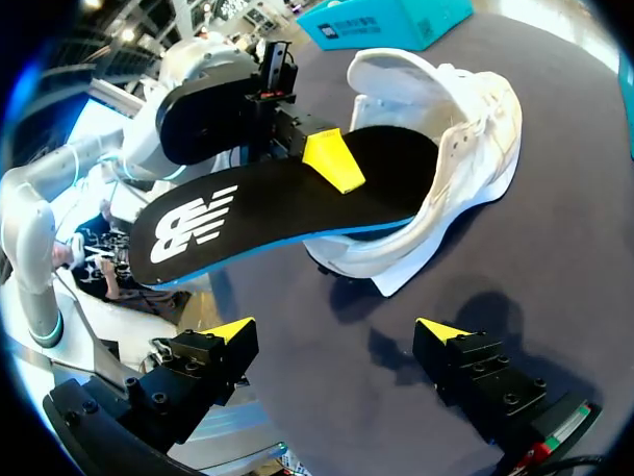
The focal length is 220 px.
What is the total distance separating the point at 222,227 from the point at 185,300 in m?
2.95

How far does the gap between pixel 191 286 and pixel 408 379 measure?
160.4 cm

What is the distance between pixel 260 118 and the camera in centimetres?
14.0

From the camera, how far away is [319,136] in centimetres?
11.8

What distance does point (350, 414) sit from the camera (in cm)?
18.8

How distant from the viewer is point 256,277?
1.116 ft

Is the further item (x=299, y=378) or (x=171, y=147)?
(x=299, y=378)

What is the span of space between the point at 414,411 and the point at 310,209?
214mm

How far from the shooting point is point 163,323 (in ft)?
7.41

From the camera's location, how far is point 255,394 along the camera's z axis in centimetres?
28.0

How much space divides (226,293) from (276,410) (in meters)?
0.23

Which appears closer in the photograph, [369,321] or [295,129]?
[295,129]

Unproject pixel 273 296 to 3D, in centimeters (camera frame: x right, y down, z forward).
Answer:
(-6.4, 8.4, 30.6)

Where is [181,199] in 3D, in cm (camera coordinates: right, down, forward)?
(-7.6, -2.2, 10.5)

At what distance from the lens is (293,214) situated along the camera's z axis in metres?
0.11

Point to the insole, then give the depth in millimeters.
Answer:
(227, 230), 98 millimeters

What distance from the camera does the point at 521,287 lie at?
0.417 feet

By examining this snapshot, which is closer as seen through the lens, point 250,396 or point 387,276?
point 387,276
